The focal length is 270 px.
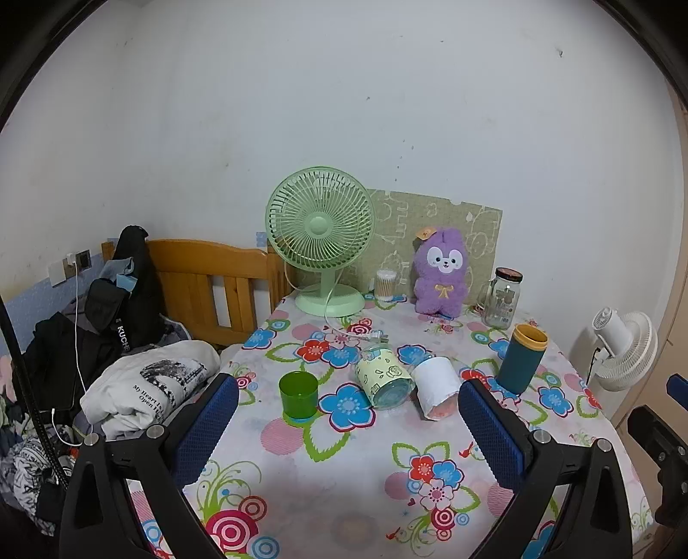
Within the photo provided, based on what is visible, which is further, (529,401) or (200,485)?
(529,401)

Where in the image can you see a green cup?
[299, 394]

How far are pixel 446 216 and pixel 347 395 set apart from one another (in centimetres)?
52.1

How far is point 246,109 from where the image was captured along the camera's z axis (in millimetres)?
582

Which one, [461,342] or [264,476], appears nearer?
[264,476]

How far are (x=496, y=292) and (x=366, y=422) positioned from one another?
447mm

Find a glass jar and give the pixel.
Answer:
(502,297)

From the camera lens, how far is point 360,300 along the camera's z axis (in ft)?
2.168

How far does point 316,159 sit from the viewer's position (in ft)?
2.063

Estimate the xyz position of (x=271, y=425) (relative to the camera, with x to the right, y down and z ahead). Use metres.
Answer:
(-0.100, 0.166, 0.314)

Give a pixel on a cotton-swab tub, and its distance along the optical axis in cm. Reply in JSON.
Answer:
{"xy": [385, 284], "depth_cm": 68.7}

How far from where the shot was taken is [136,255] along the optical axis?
26.45 inches

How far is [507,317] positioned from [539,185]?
39.9cm

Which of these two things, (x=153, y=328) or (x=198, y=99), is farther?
(x=153, y=328)

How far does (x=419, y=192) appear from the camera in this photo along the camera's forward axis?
628 millimetres

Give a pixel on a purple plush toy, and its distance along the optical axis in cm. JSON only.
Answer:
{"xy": [440, 269], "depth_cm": 60.5}

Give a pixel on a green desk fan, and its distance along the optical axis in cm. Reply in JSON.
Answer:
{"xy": [320, 237], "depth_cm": 49.4}

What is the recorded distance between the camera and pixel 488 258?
66.1 centimetres

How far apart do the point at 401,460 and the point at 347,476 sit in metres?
0.068

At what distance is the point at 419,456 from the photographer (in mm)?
277

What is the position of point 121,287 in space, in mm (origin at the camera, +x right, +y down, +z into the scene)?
(-778, -45, 667)

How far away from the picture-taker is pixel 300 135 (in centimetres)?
60.6
